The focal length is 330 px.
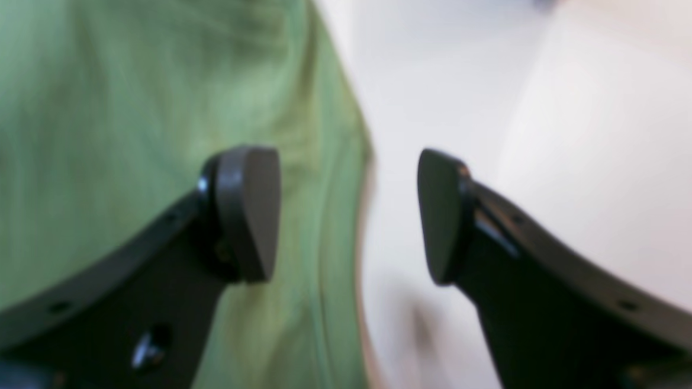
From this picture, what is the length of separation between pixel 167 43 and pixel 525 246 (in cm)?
23.4

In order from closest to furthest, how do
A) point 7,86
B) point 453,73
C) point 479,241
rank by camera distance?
point 479,241, point 7,86, point 453,73

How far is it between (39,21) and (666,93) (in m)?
0.491

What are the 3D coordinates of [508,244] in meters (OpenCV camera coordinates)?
(0.036, 0.011, 0.071)

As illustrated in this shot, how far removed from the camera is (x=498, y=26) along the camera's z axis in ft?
0.873

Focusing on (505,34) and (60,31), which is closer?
(60,31)

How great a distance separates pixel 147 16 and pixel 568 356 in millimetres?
269

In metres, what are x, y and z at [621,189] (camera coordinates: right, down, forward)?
(0.225, -0.004, 0.261)

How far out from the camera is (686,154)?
0.282 metres

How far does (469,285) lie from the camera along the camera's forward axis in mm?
87

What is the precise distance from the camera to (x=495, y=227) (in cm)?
7.6

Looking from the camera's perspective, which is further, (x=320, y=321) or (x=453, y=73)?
(x=453, y=73)

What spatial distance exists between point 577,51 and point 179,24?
12.52 inches

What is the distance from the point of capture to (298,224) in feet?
0.667

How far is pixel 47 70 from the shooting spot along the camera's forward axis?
191 mm

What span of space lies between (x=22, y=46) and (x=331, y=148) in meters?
0.193

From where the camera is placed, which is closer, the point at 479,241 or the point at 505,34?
the point at 479,241

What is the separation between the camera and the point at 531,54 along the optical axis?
268 millimetres

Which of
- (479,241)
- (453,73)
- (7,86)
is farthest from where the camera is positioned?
(453,73)

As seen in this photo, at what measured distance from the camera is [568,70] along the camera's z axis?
0.273 meters

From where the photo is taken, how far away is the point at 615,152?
0.267 m

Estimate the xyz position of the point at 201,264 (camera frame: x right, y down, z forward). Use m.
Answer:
(-0.037, 0.018, 0.083)

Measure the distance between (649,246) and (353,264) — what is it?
0.801 feet
